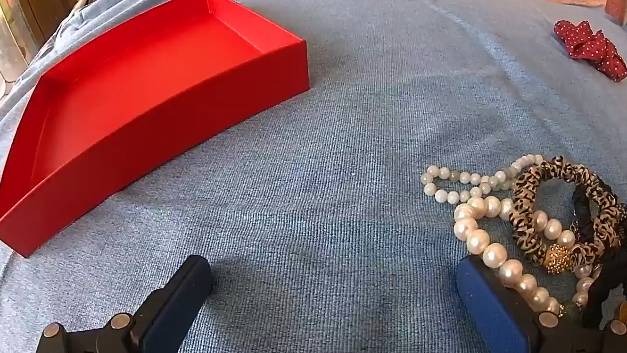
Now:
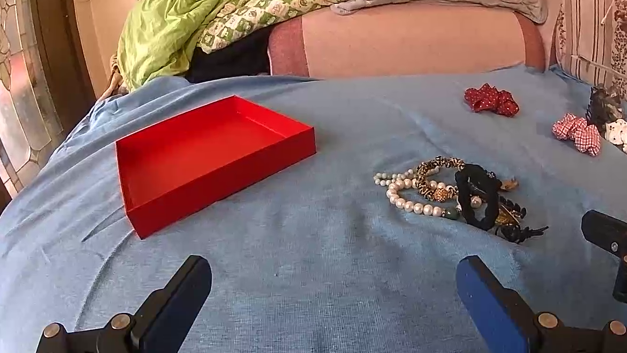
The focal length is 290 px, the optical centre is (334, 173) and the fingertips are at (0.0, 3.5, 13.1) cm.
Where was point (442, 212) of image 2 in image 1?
[553, 304]
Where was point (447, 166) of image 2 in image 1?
[568, 180]
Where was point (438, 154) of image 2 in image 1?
[538, 131]
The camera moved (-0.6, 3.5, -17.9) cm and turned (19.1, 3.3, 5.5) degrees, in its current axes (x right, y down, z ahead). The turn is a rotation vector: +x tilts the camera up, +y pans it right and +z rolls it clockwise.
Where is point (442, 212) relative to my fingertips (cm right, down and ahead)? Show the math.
Match in image 1: (553, 304)
Lens distortion: too large to triangulate
Depth by eye: about 24.1 cm
Right of the camera: about 9.5 cm
Down from the camera: about 3.3 cm
Offset = (right, down, depth) - fingertips = (9.5, 3.3, 24.1) - (0.0, 3.5, 13.1) = (9.5, -0.2, 11.0) cm
Would closing now pinch that exact spot? no
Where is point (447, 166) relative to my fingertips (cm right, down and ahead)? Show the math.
Match in image 1: (568, 180)
Lens distortion: too large to triangulate
Depth by eye: about 29.2 cm
Right of the camera: about 12.0 cm
Down from the camera: about -0.8 cm
Offset = (right, down, depth) - fingertips = (12.0, -0.8, 29.2) - (0.0, 3.5, 13.1) = (12.0, -4.3, 16.1) cm
Would closing now pinch that exact spot? no
